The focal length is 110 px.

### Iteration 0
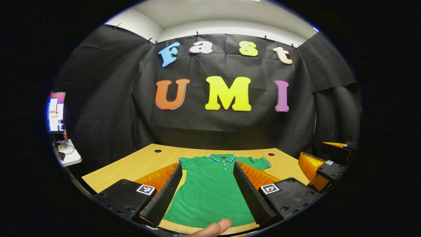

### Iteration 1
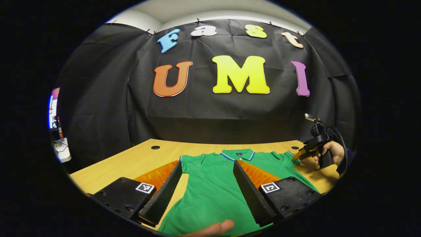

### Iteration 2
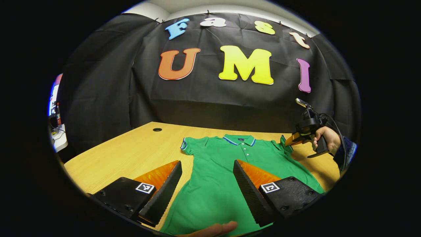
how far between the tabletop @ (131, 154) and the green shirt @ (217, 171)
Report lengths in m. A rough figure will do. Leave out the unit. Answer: 0.28
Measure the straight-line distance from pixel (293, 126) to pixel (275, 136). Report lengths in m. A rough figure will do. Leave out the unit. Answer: 0.20
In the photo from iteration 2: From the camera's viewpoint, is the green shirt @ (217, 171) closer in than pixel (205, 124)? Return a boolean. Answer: True
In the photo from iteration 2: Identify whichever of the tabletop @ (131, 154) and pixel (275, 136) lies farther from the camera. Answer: pixel (275, 136)
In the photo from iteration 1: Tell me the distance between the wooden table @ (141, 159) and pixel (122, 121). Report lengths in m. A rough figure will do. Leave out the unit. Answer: 0.49
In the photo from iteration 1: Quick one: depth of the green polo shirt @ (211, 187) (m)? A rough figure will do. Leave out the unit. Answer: 0.24
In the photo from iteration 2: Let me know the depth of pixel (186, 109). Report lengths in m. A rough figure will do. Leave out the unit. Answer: 0.63
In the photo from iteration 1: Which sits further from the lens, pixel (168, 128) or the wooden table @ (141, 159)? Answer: pixel (168, 128)
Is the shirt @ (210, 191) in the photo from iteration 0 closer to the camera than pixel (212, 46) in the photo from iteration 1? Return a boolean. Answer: True
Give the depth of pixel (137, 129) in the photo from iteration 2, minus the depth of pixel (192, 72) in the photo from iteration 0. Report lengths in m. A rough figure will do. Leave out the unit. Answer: -0.28
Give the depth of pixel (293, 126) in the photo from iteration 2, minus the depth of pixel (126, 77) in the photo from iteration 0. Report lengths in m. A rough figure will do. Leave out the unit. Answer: -0.10
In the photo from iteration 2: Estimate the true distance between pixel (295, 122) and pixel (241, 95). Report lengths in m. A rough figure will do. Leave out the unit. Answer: 0.44
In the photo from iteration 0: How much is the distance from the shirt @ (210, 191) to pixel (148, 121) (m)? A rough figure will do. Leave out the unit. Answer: 0.75
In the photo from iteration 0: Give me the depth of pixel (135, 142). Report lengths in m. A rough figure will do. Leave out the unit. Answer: 0.78
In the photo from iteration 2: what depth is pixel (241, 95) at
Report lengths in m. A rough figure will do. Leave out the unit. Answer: 0.56
